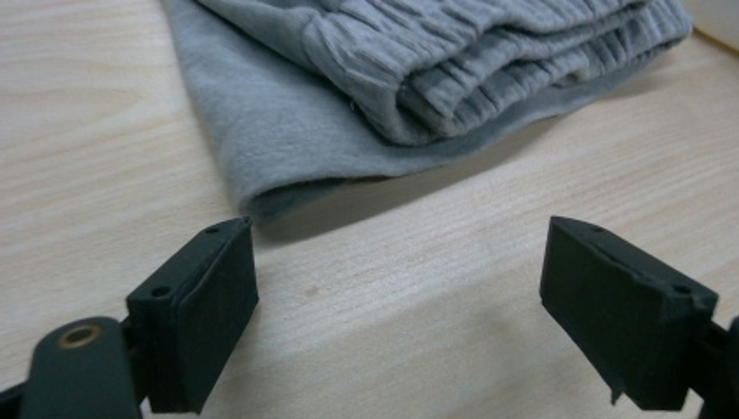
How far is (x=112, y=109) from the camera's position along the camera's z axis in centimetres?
13.1

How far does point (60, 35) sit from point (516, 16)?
166mm

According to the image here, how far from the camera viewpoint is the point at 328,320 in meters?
0.108

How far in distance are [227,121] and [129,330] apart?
0.054 m

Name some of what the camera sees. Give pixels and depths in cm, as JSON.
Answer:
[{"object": "gathered waistband", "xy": [419, 79], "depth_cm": 10.7}]

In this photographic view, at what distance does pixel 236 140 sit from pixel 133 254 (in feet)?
0.164

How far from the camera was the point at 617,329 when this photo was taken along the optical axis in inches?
2.81

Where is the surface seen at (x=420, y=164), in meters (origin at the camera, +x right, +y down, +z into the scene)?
(0.017, -0.015, 0.127)

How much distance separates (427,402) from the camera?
0.332 ft

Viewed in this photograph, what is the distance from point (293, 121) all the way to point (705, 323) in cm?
9.1

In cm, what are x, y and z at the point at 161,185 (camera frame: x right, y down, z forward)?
(-6.7, -0.8, 12.1)

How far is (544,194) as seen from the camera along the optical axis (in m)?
0.139

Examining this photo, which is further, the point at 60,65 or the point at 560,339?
the point at 60,65

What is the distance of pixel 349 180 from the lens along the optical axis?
0.130 metres

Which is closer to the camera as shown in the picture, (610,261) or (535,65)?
(610,261)

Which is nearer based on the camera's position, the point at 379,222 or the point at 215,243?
the point at 215,243

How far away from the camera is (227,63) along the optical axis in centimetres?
11.2

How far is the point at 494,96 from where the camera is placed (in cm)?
12.2
